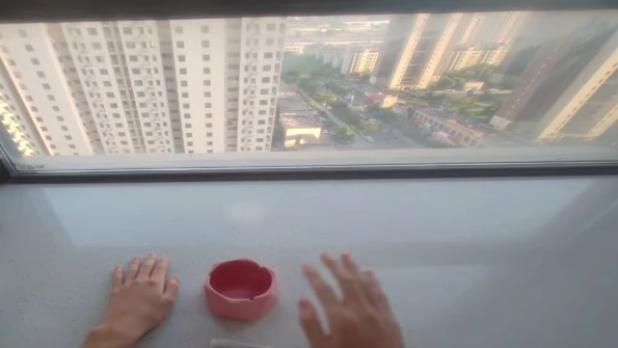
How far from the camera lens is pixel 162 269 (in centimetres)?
43.6

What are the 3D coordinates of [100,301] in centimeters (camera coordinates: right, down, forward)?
(-30.0, 24.3, 37.4)

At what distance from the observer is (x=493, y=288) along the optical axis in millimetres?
1299

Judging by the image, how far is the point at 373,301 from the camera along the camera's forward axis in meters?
0.335

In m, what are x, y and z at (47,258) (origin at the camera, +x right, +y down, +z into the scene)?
(-0.458, 0.186, 0.446)

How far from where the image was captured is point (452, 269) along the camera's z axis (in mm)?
1148

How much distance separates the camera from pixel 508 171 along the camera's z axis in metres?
1.034

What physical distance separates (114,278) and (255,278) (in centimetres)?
22.4

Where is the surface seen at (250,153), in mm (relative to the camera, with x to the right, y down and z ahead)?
(-152, -66, 849)

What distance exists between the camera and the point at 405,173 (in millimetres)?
928

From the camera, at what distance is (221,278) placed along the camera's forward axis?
426 millimetres

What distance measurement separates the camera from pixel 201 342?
0.349 m

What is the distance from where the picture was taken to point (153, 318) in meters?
0.340
